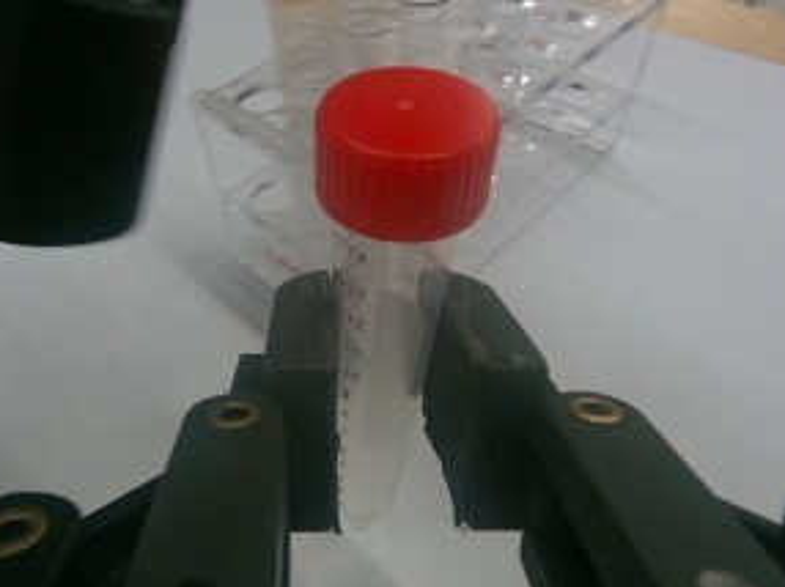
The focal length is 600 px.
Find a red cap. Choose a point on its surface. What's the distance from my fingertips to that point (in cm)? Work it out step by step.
Where the fingertips would meet: at (384, 364), depth ≈ 11.2 cm
Red cap: at (407, 122), depth ≈ 5.7 cm
Ahead = object depth − fingertip depth = 5.7 − 11.2 = -5.5 cm
Right of the fingertips ≈ -0.2 cm
Down from the fingertips ≈ -2.6 cm
Total distance = √(ahead² + right² + down²) = √((-5.5)² + (-0.2)² + (-2.6)²) = 6.1 cm
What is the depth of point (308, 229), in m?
0.190
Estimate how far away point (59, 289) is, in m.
0.239
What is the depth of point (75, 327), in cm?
22.6
